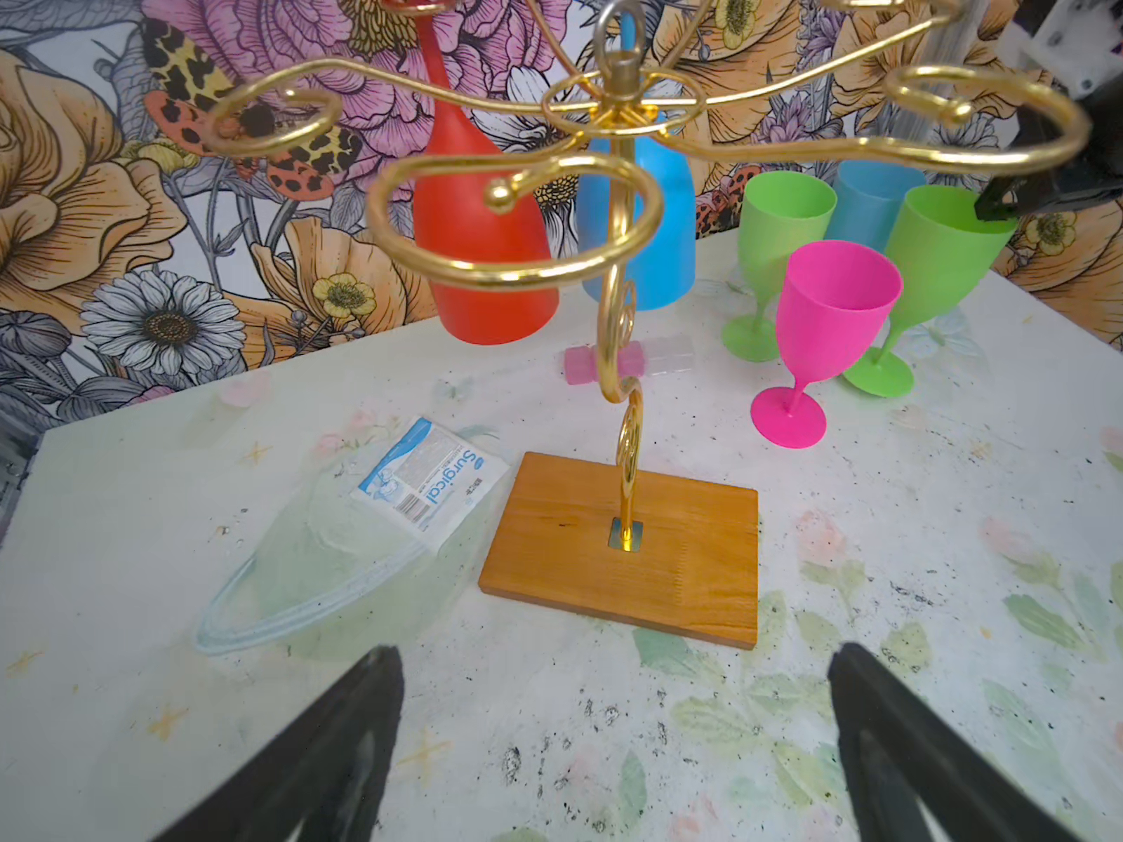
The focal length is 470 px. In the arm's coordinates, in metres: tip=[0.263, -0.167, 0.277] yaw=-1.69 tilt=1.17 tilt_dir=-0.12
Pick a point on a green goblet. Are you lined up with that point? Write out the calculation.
Green goblet: pixel (945, 247)
Spot straight below the gripper: (625, 782)
Gap right in the picture ≈ 0.258 m
Gap up in the picture ≈ 0.307 m
Picture right, in the arm's axes = (cos(yaw), sin(yaw)) = (cos(-1.69), sin(-1.69)) = (-0.119, -0.993)
Picture up, in the arm's axes = (-sin(yaw), cos(yaw)) = (0.993, -0.119)
Move = gap right · picture right + gap up · picture up = 0.258 · (-0.119, -0.993) + 0.307 · (0.993, -0.119) = (0.274, -0.293) m
Goal = tip + move = (0.263, -0.167) + (0.274, -0.293) = (0.537, -0.460) m
Distance to move = √(0.274² + (-0.293)²) = 0.401 m
Lined up (within 0.02 m)? 0.401 ≥ 0.02, so no
